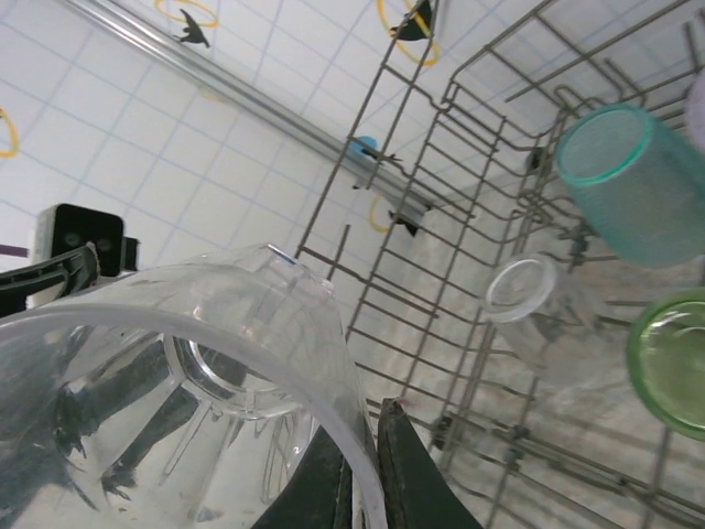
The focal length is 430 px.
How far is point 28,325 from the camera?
0.069 metres

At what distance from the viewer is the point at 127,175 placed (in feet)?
2.200

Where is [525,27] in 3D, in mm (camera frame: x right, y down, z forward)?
(162, -228, 409)

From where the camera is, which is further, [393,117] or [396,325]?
[396,325]

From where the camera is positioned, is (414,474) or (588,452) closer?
(414,474)

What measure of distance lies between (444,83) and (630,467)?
440mm

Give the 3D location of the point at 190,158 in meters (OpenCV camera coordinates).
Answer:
(-0.274, -0.176, 0.706)

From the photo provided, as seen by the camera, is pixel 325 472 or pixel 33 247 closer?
pixel 325 472

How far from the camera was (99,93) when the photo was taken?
660 millimetres

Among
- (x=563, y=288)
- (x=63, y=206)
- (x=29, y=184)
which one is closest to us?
(x=63, y=206)

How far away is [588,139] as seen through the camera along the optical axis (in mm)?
261

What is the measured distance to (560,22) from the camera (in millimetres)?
390

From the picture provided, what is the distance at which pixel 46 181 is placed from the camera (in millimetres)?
630

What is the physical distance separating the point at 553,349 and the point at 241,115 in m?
0.637

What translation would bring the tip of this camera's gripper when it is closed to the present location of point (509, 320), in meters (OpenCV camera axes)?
(0.099, 0.002, 0.191)

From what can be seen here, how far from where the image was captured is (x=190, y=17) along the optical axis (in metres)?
0.608

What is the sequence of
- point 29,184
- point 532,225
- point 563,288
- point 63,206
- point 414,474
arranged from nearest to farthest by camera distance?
point 414,474 → point 63,206 → point 563,288 → point 532,225 → point 29,184

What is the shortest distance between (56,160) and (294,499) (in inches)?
29.56

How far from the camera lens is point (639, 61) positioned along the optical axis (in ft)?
1.277

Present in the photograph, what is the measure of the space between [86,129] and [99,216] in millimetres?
497

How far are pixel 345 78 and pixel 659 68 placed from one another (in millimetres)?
368

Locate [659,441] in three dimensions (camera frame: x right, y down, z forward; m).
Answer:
(0.203, 0.118, 0.286)

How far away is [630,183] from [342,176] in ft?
1.991

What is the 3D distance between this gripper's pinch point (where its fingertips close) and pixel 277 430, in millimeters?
68

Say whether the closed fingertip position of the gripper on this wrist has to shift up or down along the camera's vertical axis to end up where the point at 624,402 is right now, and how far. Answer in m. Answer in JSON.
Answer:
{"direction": "down", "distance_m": 0.068}

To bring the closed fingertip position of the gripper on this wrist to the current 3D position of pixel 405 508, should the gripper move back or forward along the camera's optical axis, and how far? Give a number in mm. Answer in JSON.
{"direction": "back", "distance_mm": 40}

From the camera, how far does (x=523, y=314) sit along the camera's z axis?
10.89 inches
